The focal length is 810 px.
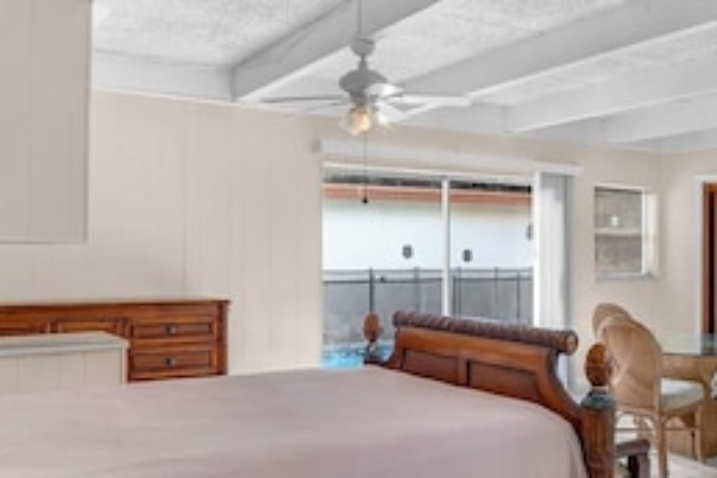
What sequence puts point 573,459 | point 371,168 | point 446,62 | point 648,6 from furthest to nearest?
point 371,168
point 446,62
point 648,6
point 573,459

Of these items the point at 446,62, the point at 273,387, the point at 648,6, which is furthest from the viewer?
the point at 446,62

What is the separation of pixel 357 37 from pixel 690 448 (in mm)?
3312

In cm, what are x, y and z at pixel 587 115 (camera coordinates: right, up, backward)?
(180, 95, -611)

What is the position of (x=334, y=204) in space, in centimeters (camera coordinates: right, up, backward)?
(-14, 26, -651)

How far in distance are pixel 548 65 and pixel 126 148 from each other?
2.84 m

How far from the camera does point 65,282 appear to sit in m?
5.38

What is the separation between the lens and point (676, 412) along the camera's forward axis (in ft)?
14.5

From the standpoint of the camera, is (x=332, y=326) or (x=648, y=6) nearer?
(x=648, y=6)

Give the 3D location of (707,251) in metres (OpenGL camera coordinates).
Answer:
(3.53, -0.12, -7.71)

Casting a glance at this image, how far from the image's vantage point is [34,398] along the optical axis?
3025mm

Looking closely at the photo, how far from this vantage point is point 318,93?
562 cm

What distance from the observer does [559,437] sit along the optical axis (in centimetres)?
249

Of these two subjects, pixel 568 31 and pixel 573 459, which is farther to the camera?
pixel 568 31

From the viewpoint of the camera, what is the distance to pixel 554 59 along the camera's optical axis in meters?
4.58

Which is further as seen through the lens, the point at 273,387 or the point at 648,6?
the point at 648,6

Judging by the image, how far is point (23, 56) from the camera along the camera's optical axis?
3500 millimetres

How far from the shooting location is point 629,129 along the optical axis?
7.20 meters

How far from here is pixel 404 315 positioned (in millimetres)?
3733

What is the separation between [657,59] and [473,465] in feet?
12.2

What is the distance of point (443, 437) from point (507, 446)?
22 centimetres

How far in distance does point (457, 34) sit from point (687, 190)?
159 inches

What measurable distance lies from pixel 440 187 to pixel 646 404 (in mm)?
3019
